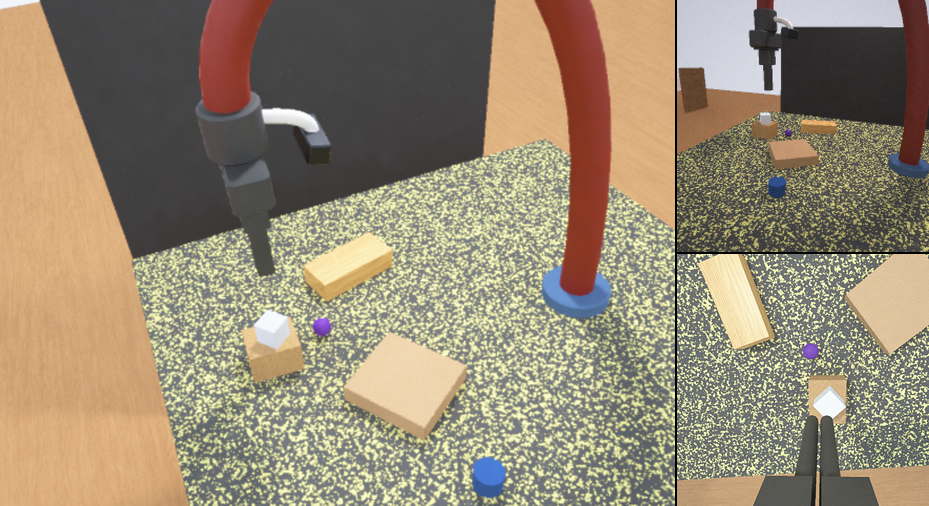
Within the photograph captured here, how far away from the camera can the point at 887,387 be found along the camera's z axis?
0.288m

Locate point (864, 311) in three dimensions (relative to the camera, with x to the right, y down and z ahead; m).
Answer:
(0.087, -0.097, 0.249)

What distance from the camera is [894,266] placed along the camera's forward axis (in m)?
0.234

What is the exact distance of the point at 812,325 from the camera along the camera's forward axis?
0.287 meters

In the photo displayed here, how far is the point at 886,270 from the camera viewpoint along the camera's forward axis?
236 mm

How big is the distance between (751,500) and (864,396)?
1.245 metres

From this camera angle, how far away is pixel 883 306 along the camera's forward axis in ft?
0.802

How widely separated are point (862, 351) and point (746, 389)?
0.677 ft

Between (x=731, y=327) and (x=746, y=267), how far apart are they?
0.092m

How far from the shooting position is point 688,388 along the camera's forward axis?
0.334 m

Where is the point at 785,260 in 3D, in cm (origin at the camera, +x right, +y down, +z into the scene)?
(-2.5, -17.8, 27.5)

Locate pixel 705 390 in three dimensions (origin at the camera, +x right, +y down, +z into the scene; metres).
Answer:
(-0.168, 0.018, 0.330)

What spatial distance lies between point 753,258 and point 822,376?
0.677 ft

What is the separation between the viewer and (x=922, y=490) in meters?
1.034

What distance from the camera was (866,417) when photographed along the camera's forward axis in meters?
0.302

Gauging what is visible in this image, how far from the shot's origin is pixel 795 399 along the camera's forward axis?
1.025ft
